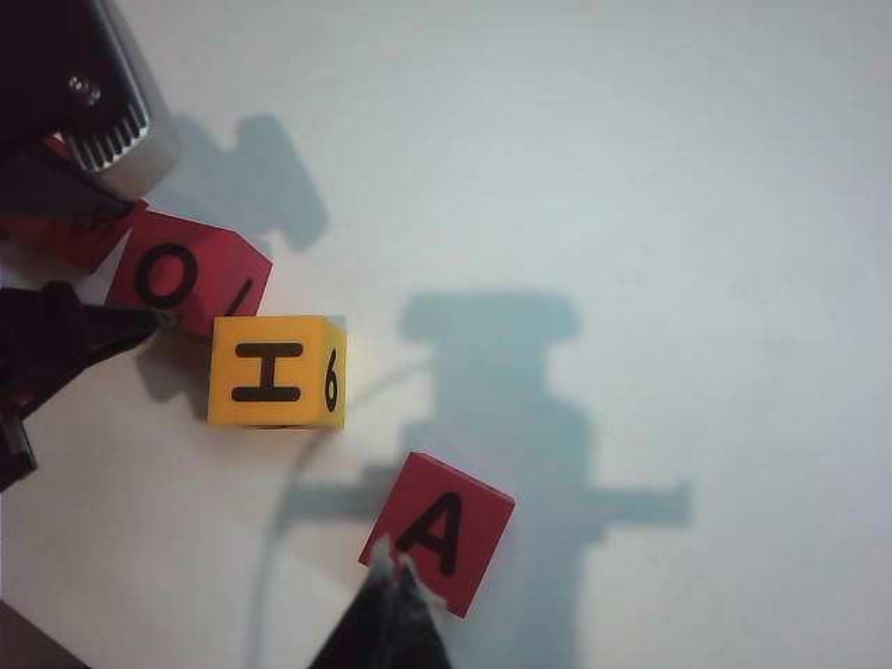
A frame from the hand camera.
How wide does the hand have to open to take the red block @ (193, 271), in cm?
4.4 cm.
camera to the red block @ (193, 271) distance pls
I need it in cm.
29.7 cm.
